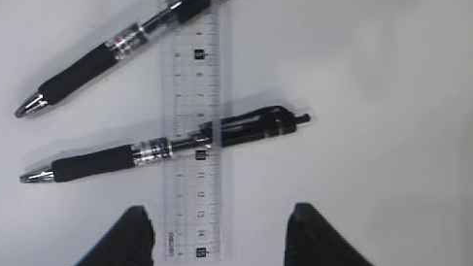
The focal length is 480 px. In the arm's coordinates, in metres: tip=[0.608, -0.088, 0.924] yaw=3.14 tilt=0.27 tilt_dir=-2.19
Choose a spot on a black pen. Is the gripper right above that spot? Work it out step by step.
Black pen: pixel (272, 121)
Spot straight below the gripper: (172, 117)
Error right in the image ~ 0.051 m
Error up in the image ~ -0.003 m
Image right, in the arm's axes = (cos(yaw), sin(yaw)) = (cos(3.14), sin(3.14)) = (-1.000, 0.002)
Image up, in the arm's axes = (-sin(yaw), cos(yaw)) = (-0.002, -1.000)
Move = error right * image right + error up * image up = 0.051 * (-1.000, 0.002) + (-0.003) * (-0.002, -1.000) = (-0.051, 0.003) m
Target = tip + move = (0.608, -0.088) + (-0.051, 0.003) = (0.557, -0.085) m
Distance to move = sqrt((-0.051)**2 + 0.003**2) = 0.051 m
Lined up (within 0.02 m)? 0.051 >= 0.02, so no
